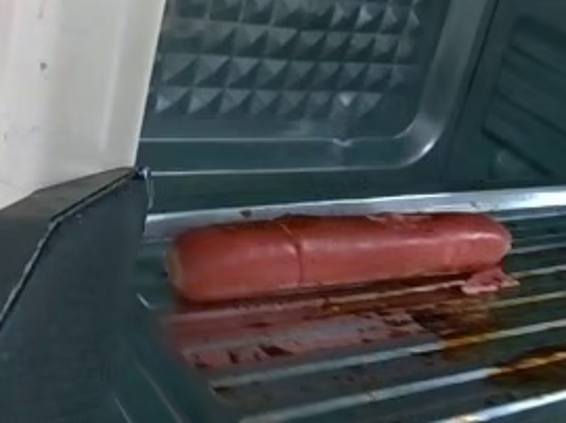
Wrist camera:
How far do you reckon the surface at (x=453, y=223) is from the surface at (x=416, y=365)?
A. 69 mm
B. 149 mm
A. 69 mm
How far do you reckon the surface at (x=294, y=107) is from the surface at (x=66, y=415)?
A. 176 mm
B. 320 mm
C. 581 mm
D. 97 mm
B. 320 mm
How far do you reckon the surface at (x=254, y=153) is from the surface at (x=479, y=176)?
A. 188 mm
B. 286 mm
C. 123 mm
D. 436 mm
C. 123 mm
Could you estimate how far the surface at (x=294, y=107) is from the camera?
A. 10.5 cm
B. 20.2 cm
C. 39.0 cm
C. 39.0 cm
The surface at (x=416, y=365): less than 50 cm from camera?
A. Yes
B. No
A. Yes
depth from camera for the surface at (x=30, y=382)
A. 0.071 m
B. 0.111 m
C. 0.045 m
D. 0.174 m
A. 0.071 m
